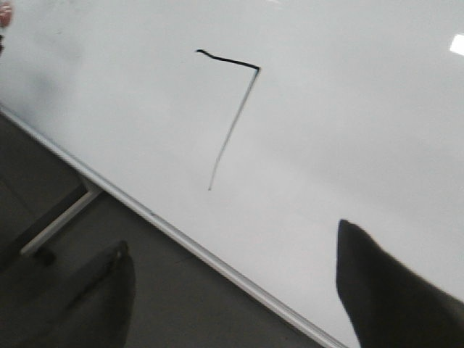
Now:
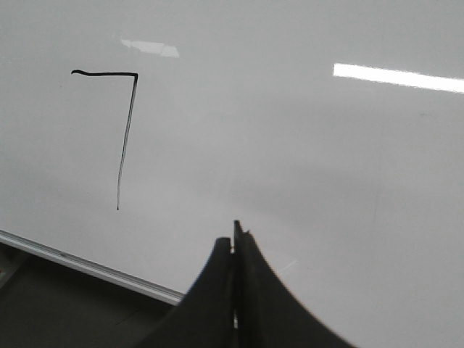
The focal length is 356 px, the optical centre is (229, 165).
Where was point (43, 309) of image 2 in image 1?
[115, 231]
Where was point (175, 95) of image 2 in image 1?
[293, 99]
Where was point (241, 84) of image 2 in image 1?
[370, 107]
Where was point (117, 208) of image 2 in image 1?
[209, 189]
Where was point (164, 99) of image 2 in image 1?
[280, 100]
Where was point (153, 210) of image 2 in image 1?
[242, 201]
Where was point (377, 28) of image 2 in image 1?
out of view
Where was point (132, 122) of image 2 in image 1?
[242, 114]
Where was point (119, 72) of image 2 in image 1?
[242, 62]
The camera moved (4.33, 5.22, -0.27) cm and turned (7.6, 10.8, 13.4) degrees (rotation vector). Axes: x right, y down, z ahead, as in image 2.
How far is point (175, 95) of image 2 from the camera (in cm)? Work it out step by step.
Match in image 1: (293, 99)
Lens distortion: small
Without the rotation = (293, 99) rotated by (-7.6, -10.8, -13.4) degrees = (214, 142)
Shift in y = 142 − 95 = 47 px
Pixels from centre = 142 − 165 = -23 px
Depth = (focal length × move down − pixels from centre × move ahead) ÷ shift = (356 × 5.22 − (-23) × (-0.27)) ÷ 47 = (1858.32 − 6.21) ÷ 47 = 1852.11 ÷ 47 = 39.4 cm
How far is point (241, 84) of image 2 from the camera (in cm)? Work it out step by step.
Match in image 1: (370, 107)
Lens distortion: small
Without the rotation = (370, 107) rotated by (-7.6, -10.8, -13.4) degrees = (285, 135)
Shift in y = 135 − 84 = 51 px
Pixels from centre = 135 − 165 = -30 px
Depth = (focal length × move down − pixels from centre × move ahead) ÷ shift = (356 × 5.22 − (-30) × (-0.27)) ÷ 51 = (1858.32 − 8.1) ÷ 51 = 1850.22 ÷ 51 = 36.3 cm
